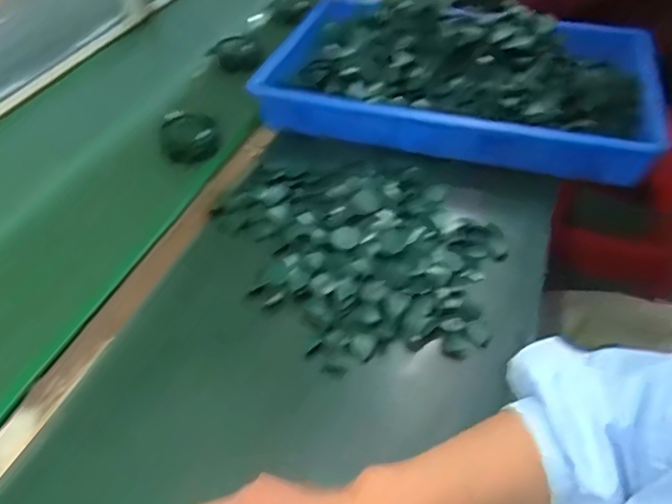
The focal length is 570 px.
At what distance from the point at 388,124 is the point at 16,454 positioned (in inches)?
22.18

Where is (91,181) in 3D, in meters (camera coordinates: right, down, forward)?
(-0.457, -0.131, 1.062)

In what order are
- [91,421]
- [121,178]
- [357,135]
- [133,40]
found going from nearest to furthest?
[91,421]
[357,135]
[121,178]
[133,40]

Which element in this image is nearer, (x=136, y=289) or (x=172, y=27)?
(x=136, y=289)

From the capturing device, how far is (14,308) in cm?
107.8

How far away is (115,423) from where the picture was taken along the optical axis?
21.20 inches

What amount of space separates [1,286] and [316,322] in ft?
2.523

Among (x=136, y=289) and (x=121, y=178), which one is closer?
(x=136, y=289)

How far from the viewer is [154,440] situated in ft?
1.795

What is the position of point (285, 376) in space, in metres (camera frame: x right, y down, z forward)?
(-0.049, 0.120, 0.557)

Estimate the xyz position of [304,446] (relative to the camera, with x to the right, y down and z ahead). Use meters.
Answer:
(-0.031, 0.189, 0.562)

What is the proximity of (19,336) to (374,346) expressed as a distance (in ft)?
2.726

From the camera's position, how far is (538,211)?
0.768 meters

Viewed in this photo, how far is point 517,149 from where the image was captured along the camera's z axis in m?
0.728

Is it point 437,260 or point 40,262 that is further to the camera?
point 40,262

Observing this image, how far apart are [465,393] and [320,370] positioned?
14.1 cm

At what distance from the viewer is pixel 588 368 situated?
1.309 ft

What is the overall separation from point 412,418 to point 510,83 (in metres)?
0.494

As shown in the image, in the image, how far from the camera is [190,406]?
553 mm

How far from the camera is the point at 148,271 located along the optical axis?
0.630 meters

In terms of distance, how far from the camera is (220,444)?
557mm

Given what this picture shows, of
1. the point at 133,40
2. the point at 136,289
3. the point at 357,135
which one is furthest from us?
the point at 133,40

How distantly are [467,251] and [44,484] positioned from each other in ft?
1.571
